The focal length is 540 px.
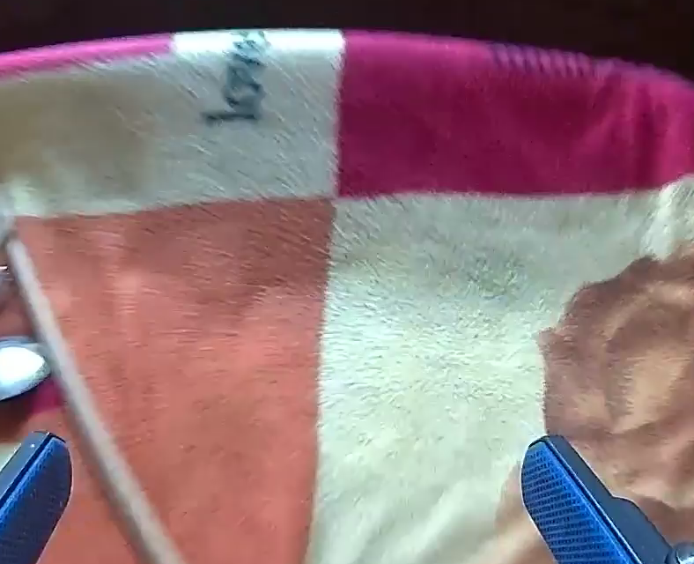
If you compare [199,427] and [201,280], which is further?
[201,280]

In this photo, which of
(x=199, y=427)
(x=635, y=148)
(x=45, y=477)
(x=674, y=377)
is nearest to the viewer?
(x=45, y=477)

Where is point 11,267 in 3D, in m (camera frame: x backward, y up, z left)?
(-0.178, 0.006, 0.126)

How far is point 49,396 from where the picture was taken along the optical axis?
161 millimetres

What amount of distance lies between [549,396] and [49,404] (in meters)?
0.17

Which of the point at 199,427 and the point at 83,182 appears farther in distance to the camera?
the point at 83,182

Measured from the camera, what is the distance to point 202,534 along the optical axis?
143mm

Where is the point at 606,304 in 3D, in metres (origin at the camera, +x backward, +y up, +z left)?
(-0.199, -0.009, -0.103)

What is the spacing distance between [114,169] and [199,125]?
0.124 feet

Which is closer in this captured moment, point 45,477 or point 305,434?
point 45,477

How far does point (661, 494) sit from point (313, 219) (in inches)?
6.45

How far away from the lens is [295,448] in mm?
164

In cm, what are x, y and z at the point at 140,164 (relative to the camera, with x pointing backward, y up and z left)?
(-19.4, 4.5, 7.8)

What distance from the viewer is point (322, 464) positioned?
0.16 metres

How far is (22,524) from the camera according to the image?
0.08 metres

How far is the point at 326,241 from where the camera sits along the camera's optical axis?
0.641 ft

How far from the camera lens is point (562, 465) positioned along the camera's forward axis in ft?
0.33

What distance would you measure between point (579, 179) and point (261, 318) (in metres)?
0.14

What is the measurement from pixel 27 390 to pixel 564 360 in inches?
7.51

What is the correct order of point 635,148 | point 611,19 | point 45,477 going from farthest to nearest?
point 611,19 > point 635,148 > point 45,477

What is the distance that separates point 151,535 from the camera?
139mm

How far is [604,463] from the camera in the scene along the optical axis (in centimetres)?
17.0

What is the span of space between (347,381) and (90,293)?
0.10 metres
